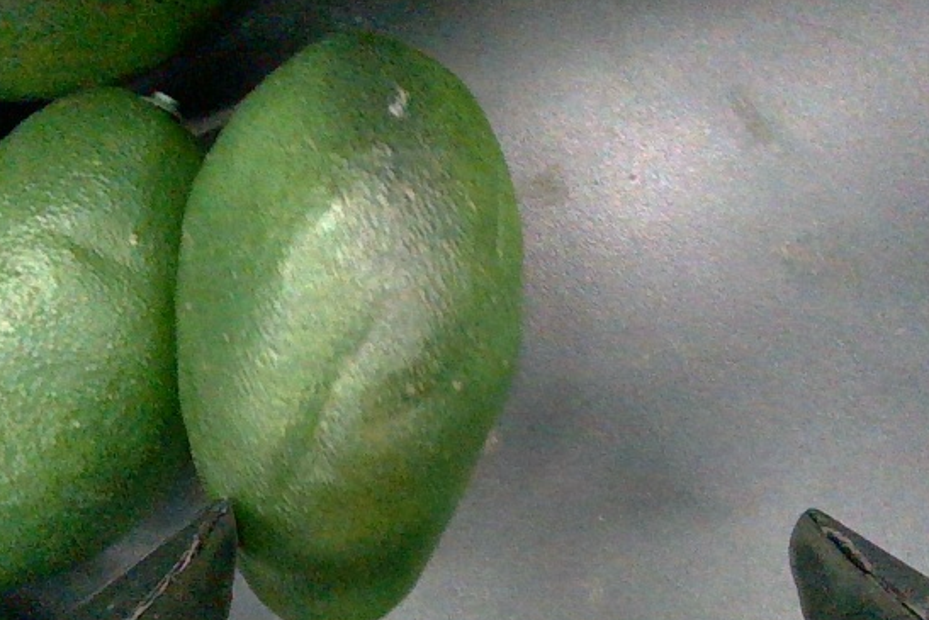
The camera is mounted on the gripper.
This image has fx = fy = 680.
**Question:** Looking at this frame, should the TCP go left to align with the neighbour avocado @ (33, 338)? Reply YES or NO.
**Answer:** YES

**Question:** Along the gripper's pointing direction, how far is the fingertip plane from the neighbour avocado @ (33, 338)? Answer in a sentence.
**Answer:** The approach-axis offset between the TCP and the neighbour avocado @ (33, 338) is 1.3 centimeters.

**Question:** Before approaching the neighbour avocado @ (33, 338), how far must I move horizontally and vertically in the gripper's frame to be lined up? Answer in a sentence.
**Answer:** To line the gripper up with the neighbour avocado @ (33, 338) in its own frame, it should move 7.1 centimeters left and 2.5 centimeters up.

